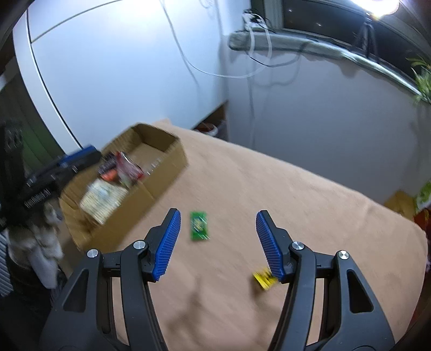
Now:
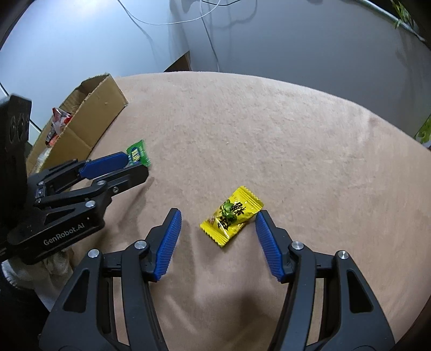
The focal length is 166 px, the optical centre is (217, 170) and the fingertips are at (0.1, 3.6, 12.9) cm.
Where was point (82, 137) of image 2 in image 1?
[150, 191]
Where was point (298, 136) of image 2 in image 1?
[316, 225]
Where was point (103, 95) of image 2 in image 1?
[173, 158]
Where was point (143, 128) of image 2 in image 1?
[207, 199]
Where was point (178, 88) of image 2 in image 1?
[236, 167]
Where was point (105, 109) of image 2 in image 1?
[171, 169]
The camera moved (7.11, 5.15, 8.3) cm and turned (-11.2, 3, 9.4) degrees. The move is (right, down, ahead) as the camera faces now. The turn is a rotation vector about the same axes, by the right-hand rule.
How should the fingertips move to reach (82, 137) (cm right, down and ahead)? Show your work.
Match in image 1: (150, 191)
Lens distortion: too large to triangulate
Depth ≈ 17.6 cm
Right of the camera ≈ -19.6 cm
Down from the camera ≈ -4.7 cm
From the fingertips = (right, down, depth) - fingertips = (-19.6, -4.7, 17.6) - (0.1, 3.6, 12.9) = (-19.7, -8.3, 4.7) cm
Is that point where the fingertips would close? no
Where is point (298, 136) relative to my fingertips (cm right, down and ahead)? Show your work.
Match in image 1: (316, 225)
Lens distortion: too large to triangulate
Depth ≈ 15.3 cm
Right of the camera ≈ 8.3 cm
Down from the camera ≈ -3.4 cm
From the fingertips = (right, down, depth) - fingertips = (8.3, -3.4, 15.3) - (0.1, 3.6, 12.9) = (8.2, -7.0, 2.4) cm
Is that point where the fingertips would close? no
